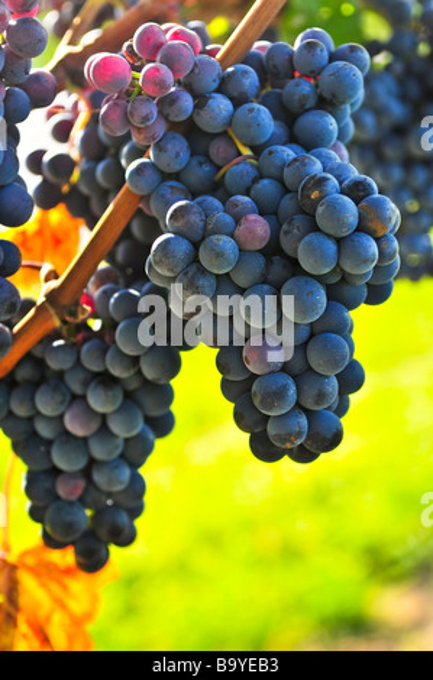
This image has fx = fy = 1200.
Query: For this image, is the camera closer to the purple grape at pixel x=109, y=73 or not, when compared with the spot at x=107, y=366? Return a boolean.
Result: True
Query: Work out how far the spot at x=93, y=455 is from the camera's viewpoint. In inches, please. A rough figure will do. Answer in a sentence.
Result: The camera sees the spot at x=93, y=455 at a depth of 19 inches.
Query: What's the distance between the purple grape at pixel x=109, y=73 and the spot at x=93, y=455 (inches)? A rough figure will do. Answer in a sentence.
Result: As the crow flies, the purple grape at pixel x=109, y=73 to the spot at x=93, y=455 is 6 inches.
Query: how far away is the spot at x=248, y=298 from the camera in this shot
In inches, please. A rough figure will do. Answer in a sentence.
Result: Along the camera's viewing axis, the spot at x=248, y=298 is 16 inches out.
